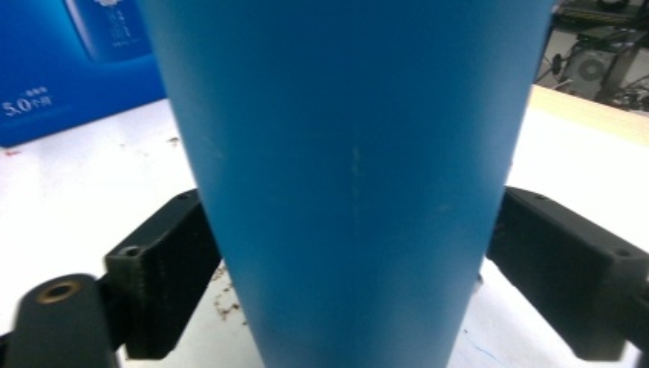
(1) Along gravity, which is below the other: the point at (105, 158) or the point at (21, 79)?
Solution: the point at (105, 158)
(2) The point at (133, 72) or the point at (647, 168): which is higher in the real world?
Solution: the point at (133, 72)
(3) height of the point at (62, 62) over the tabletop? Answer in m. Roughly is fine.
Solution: 0.06 metres
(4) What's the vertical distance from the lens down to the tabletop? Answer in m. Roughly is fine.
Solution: 0.14 metres
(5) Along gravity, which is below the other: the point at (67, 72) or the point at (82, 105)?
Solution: the point at (82, 105)
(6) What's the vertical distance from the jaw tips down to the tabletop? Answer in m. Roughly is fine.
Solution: 0.06 metres
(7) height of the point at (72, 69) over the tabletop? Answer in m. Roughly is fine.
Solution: 0.05 metres
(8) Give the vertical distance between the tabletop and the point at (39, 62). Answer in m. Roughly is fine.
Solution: 0.06 metres
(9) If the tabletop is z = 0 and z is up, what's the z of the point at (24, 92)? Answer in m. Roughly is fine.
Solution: 0.04 metres
